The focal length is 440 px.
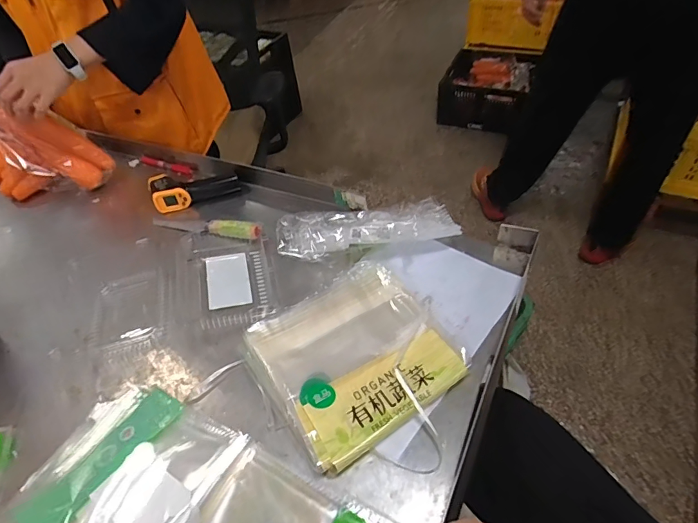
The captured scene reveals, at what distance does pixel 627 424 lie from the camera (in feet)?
4.193

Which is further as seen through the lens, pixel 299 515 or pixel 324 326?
pixel 324 326

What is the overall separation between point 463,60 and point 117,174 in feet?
6.036

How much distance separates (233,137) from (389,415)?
1242 mm

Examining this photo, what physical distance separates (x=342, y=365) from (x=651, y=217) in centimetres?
137.2

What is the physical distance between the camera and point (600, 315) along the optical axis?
1.496 meters

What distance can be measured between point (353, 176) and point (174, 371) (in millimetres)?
1599

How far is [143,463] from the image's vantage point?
1.483 ft

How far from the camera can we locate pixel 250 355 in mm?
535

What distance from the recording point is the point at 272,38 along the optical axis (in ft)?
6.850

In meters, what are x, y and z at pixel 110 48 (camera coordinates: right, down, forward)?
(-0.412, -0.368, 0.752)

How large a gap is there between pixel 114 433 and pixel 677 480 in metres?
1.364

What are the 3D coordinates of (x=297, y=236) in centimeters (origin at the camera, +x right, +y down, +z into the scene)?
(-7.6, -3.7, 64.5)

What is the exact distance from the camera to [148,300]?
635 millimetres

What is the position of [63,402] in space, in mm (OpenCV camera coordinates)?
(-359, 177, 540)

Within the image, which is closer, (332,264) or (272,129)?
(332,264)

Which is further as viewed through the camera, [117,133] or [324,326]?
[117,133]

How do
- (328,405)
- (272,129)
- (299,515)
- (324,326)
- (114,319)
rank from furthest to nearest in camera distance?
(272,129), (114,319), (324,326), (328,405), (299,515)

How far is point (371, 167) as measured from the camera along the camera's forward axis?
2.110m

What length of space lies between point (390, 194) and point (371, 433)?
61.86 inches

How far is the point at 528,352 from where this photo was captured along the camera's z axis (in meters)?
1.427

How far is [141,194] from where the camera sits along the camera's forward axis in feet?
2.904

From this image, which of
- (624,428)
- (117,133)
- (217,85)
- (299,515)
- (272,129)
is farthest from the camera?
(272,129)
